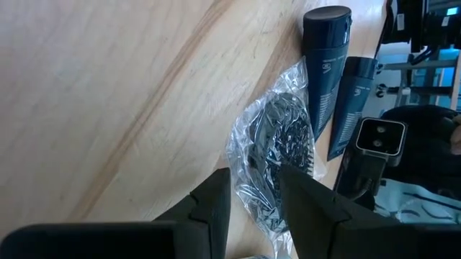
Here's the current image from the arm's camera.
Only counting the approach direction, the small dark blue plastic tube @ x=359, y=72 is forward of the fingertip plane by 134 mm.
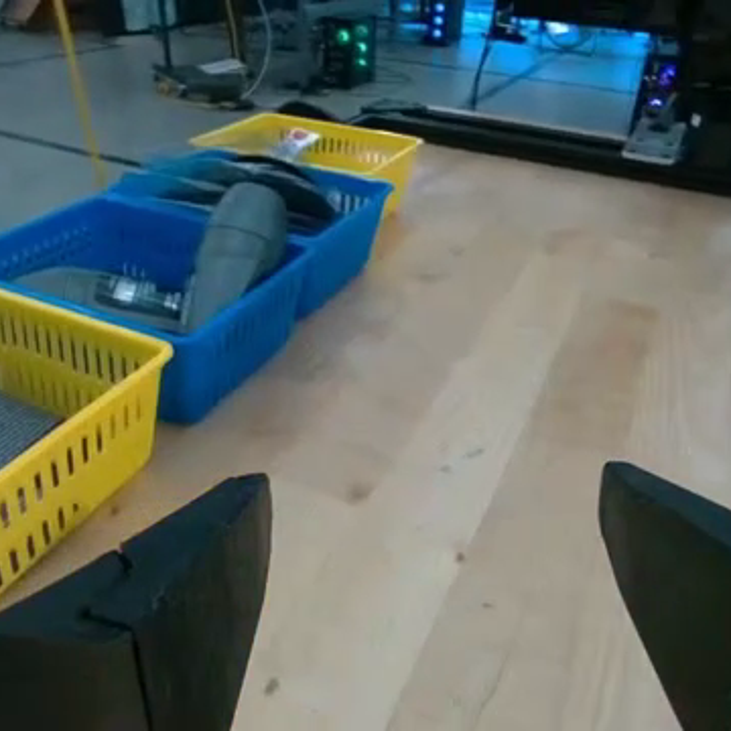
Only counting the approach direction, the blue bin @ x=120, y=236 is forward of the fingertip plane by 297 mm.
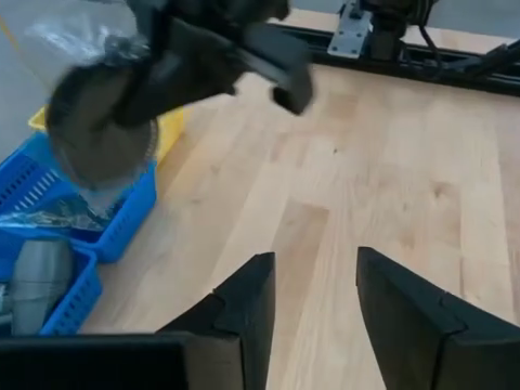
Only counting the approach direction, the blue bin @ x=24, y=183 is forward of the fingertip plane by 261 mm.
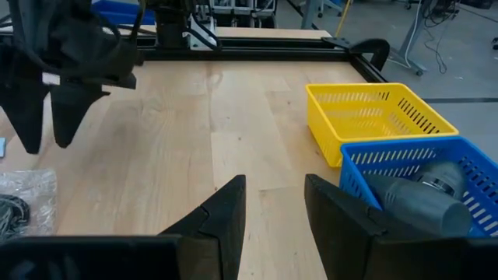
Only counting the approach direction, the blue bin @ x=393, y=159 is forward of the fingertip plane by 153 mm.
